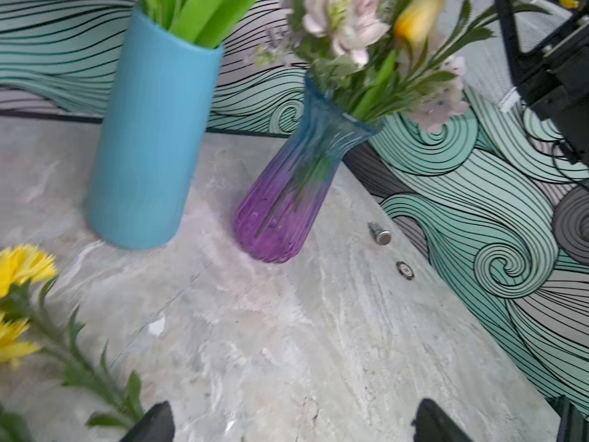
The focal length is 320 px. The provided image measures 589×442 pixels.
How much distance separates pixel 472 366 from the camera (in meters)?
0.521

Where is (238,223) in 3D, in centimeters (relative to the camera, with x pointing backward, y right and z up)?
(-43.8, -7.7, -0.4)

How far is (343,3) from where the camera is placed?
0.232 metres

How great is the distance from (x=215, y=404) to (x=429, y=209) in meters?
0.614

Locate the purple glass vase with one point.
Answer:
(277,206)

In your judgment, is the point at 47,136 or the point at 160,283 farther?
the point at 47,136

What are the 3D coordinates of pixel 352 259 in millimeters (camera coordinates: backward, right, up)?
(-555, 101, -63)

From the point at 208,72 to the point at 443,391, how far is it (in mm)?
483

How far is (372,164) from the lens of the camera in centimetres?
81.6

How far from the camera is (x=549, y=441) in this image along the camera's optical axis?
0.491 meters

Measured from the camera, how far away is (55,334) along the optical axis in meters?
0.265

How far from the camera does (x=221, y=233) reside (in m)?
0.444

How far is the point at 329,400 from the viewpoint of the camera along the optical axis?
35.7cm

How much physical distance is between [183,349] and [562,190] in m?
0.669

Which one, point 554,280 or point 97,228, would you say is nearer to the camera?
point 97,228

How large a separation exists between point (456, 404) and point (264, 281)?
1.052 ft

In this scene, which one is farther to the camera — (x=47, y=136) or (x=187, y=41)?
(x=47, y=136)

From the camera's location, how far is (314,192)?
39.1cm
